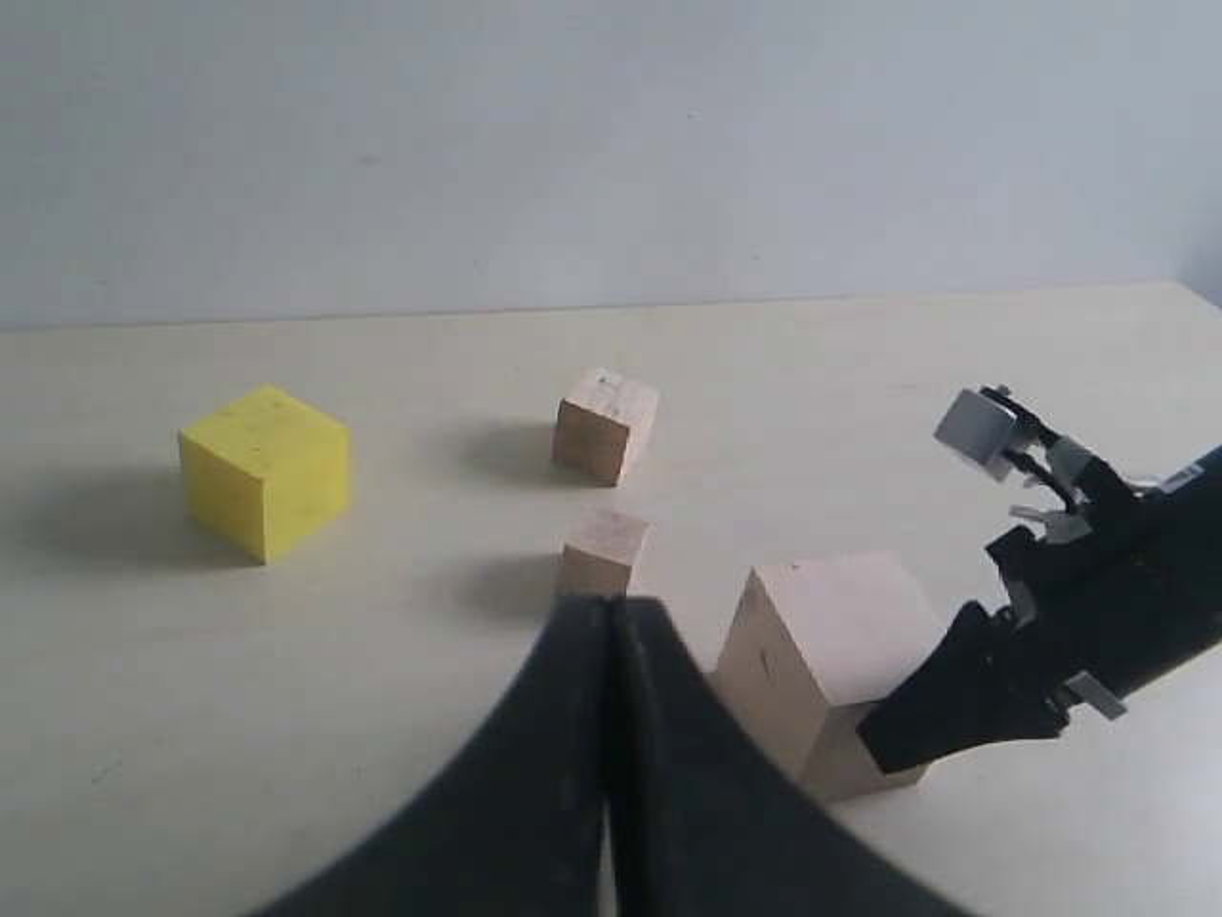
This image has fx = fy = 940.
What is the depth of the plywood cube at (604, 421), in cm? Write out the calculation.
Physical size ~ 6.5 cm
Endpoints: (583, 470), (623, 377)
Size in the image = sqrt((623 - 583)**2 + (470 - 377)**2) = 101 px
Depth = focal length * physical size / size in the image = 940 * 6.5 / 101 = 60.5 cm
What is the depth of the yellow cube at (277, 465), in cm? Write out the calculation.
Physical size ~ 9.5 cm
Endpoints: (191, 515), (345, 428)
Size in the image = sqrt((345 - 191)**2 + (515 - 428)**2) = 177 px
Depth = focal length * physical size / size in the image = 940 * 9.5 / 177 = 50.5 cm
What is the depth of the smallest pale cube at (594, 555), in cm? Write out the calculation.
Physical size ~ 3.7 cm
Endpoints: (566, 546), (633, 568)
Size in the image = sqrt((633 - 566)**2 + (568 - 546)**2) = 71 px
Depth = focal length * physical size / size in the image = 940 * 3.7 / 71 = 49.0 cm
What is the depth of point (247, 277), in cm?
65.8
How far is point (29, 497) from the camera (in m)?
0.510
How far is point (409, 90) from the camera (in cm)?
61.0
